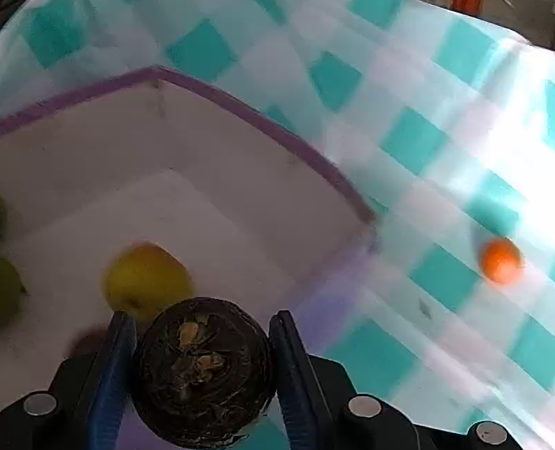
Input: Could you estimate how far the spot at pixel (475, 163) is from the camera? [mm]
Output: 404 mm
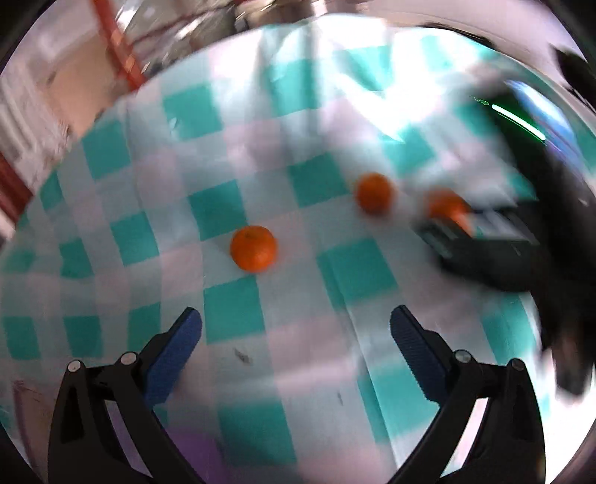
Input: Could you estimate how far the spot at pixel (130, 226) is from the camera? [mm]
Output: 209 mm
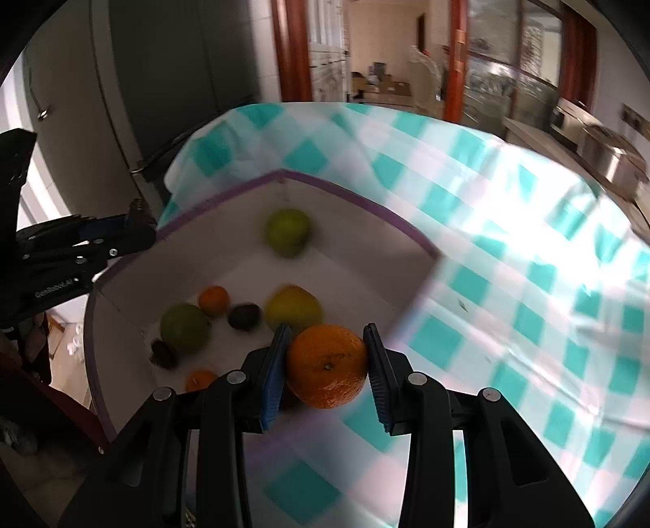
Input: Could you estimate how far the spot at pixel (382, 323) is from the camera? [mm]
Output: 285 mm
